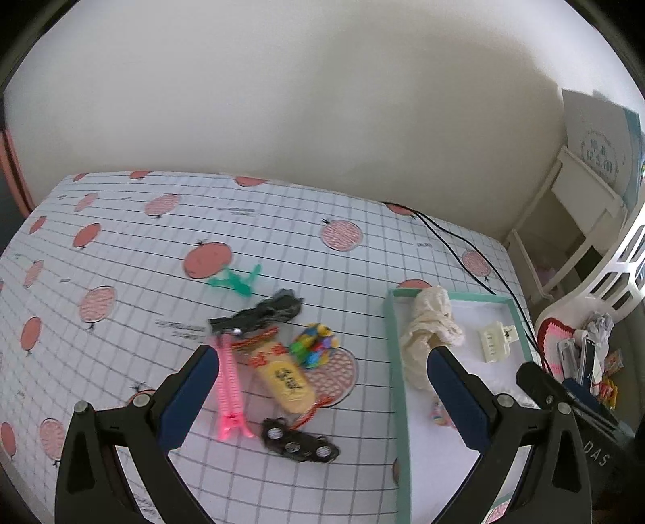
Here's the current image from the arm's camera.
What's the range from the camera to the spot at pixel (311,464) in cm? Digits only. 18.5
For this image, determine the depth of the spot at pixel (279,365). Give it in cm. Digits only. 21.6
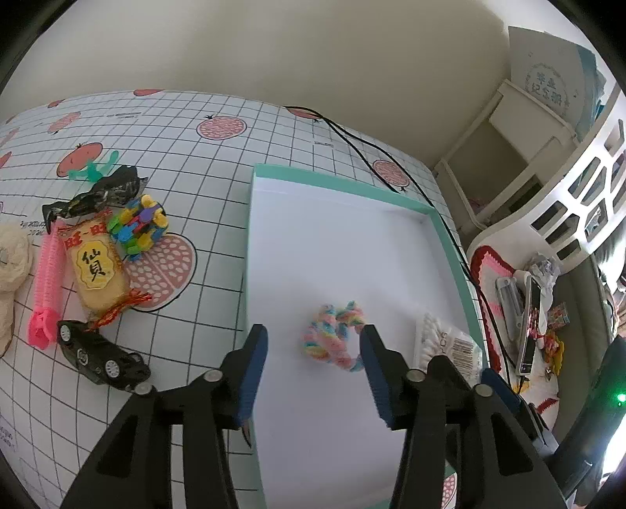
What's the range from the camera to the spot at pixel (259,120) in cm? Digits only. 29.1
For this image, determine the depth of the spot at pixel (287,70). Give it in cm. Digits only. 33.3
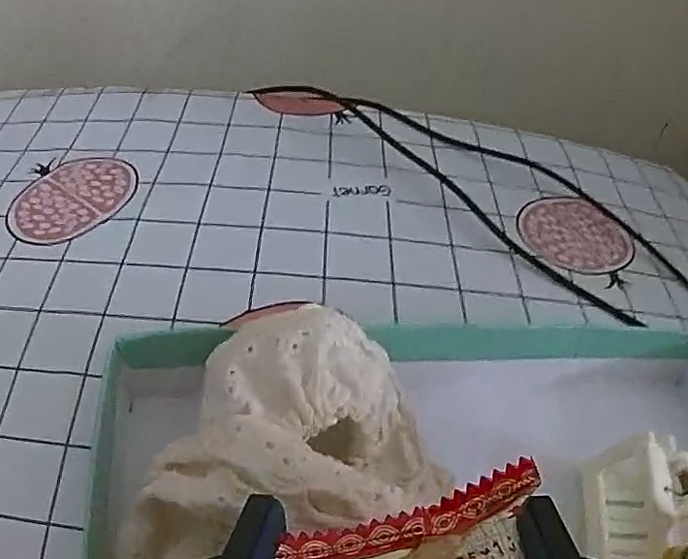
What's the range from the camera to the spot at pixel (567,230) in cm? Digits only. 29.5
For this image, determine the depth of the spot at pixel (503,191). Give it in cm. Digits only. 31.1
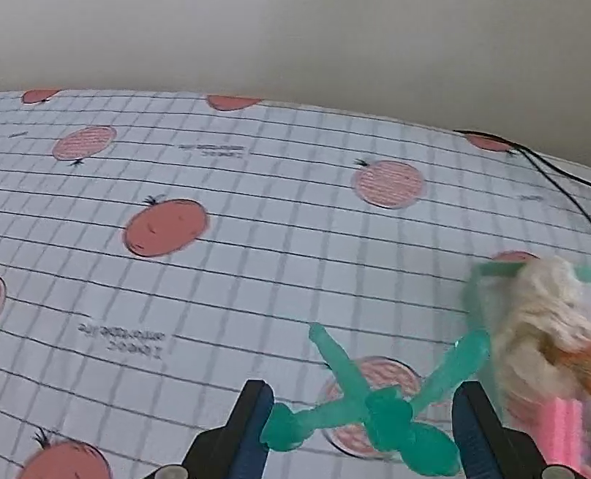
What's the range from the camera to the spot at pixel (578,381) in cm? Digits only. 22.7
For this image, determine the depth of the spot at pixel (327,28). Give it in cm. Digits only. 49.7
